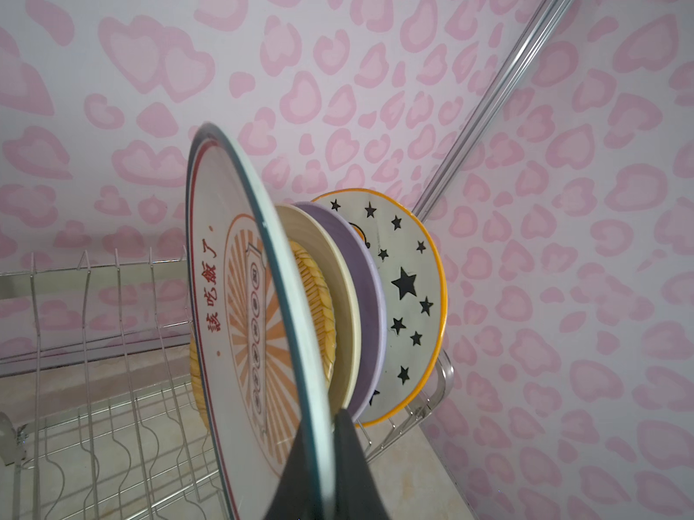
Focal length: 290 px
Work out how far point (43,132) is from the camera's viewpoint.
I'd say 31.5 cm.

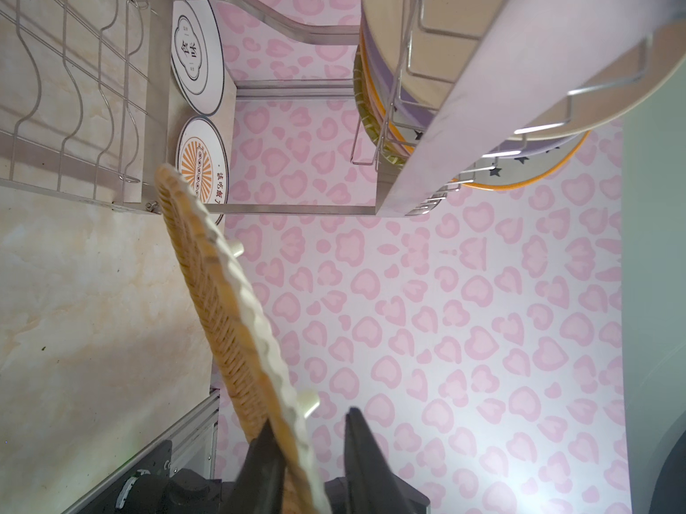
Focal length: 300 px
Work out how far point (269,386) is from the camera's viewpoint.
I'd say 7.5 cm.

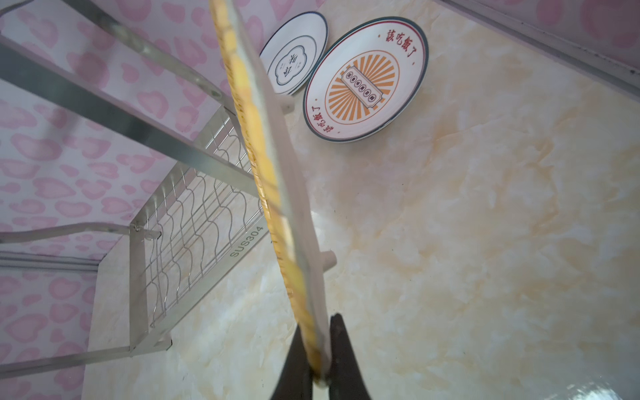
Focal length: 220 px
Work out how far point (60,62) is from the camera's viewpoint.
I'd say 42.4 cm.

